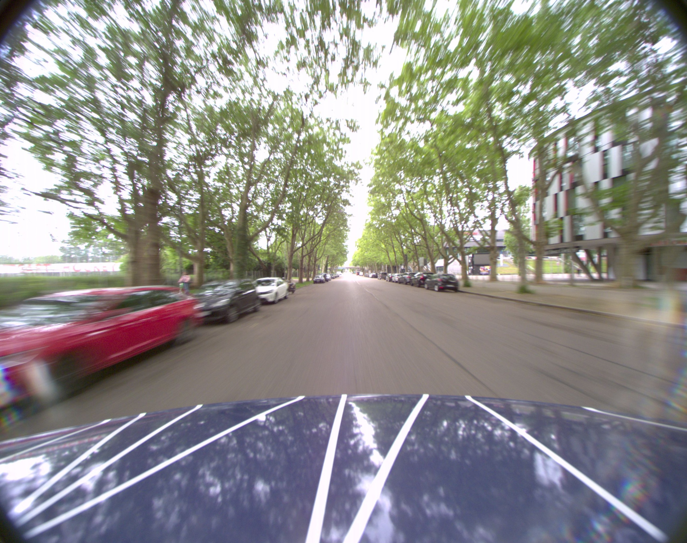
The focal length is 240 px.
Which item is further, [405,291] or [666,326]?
[405,291]

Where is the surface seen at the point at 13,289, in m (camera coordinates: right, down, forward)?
(-16.86, 0.76, 12.29)

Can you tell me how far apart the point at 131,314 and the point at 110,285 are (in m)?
18.2

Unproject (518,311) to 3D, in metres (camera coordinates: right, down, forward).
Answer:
(7.90, 1.70, 10.97)

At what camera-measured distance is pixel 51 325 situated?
4.42m

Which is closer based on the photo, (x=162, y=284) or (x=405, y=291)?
(x=162, y=284)

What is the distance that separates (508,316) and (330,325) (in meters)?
7.17

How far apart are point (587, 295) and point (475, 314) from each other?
10770 millimetres

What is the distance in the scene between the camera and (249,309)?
9.66 meters

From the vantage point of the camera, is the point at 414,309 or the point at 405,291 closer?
the point at 414,309

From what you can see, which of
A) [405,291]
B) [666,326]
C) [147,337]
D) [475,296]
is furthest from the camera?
[405,291]

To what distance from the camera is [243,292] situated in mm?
9501

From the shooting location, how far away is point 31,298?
37.7 ft

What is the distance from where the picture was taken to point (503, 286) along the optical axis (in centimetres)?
2394

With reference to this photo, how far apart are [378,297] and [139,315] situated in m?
13.6

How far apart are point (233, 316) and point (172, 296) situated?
2.59 m

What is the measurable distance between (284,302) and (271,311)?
12.4ft

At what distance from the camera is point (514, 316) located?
31.9 ft

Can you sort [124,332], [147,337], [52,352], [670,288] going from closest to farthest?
[52,352] → [124,332] → [147,337] → [670,288]

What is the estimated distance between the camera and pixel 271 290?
12988 mm

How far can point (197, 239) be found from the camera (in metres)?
23.1

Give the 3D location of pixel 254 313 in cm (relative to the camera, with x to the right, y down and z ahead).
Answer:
(-393, 170, 1048)

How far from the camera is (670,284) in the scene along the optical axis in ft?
26.9
